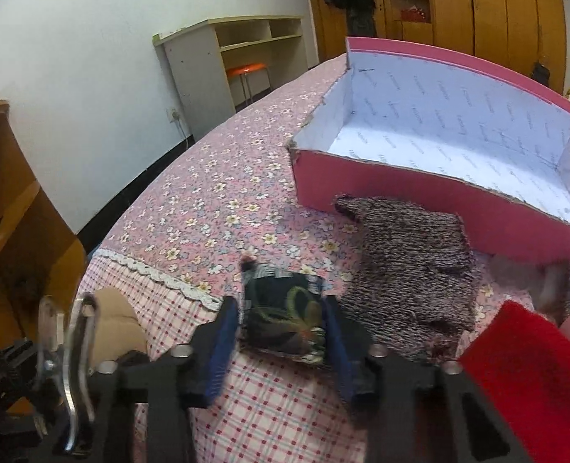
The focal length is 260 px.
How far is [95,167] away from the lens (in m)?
0.934

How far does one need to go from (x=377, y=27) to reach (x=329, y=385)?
3.402 metres

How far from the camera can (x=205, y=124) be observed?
4.269 feet

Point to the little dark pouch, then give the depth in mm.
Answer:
[285,319], 99 mm

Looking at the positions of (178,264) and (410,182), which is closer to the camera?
(410,182)

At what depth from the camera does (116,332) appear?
104mm

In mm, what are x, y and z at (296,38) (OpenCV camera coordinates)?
(94, -1523, 1600)

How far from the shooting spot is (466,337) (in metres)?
0.092

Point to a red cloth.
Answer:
(530,373)

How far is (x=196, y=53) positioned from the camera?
97.8 cm

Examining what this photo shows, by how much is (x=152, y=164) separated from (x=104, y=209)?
1.201ft

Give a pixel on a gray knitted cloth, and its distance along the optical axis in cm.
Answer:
[410, 261], 9.6 cm

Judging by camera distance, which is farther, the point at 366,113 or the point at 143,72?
the point at 143,72

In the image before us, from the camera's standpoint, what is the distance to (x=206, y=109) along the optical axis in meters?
1.221

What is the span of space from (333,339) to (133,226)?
17.8 cm

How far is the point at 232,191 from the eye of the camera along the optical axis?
0.605 ft

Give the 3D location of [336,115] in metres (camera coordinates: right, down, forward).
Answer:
(0.046, -0.103, 0.208)

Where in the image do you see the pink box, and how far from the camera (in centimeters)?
[392, 178], 12.0 centimeters

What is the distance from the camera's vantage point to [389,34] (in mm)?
2154

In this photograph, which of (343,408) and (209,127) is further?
(209,127)

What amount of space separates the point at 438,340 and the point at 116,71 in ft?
4.586
